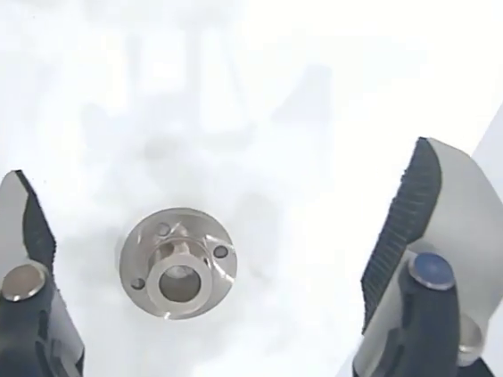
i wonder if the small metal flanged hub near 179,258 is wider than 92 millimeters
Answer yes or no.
no
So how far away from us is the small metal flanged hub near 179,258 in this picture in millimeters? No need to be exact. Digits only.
186
